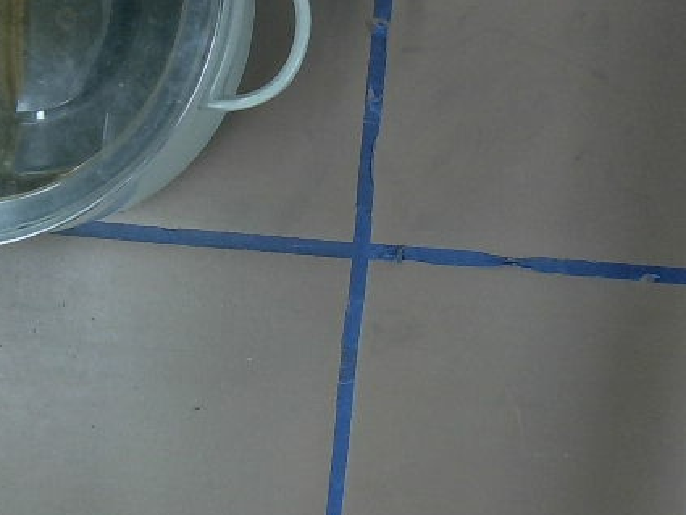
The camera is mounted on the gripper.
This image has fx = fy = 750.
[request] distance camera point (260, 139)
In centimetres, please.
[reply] ~44.2 cm.
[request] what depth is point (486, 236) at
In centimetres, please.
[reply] ~45.9 cm.
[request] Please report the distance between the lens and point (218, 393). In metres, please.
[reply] ~0.466 m.
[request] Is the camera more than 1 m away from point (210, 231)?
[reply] No.
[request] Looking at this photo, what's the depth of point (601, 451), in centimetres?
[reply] ~48.6 cm.
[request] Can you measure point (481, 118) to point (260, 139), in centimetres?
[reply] ~13.0 cm.
